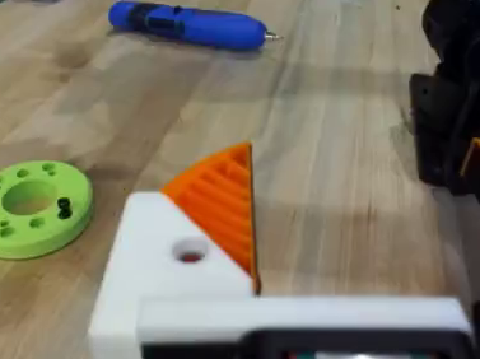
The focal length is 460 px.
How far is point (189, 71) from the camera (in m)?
0.552
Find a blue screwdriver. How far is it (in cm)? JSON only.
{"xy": [232, 31], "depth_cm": 57.6}
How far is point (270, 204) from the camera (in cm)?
39.1
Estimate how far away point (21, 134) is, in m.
0.433
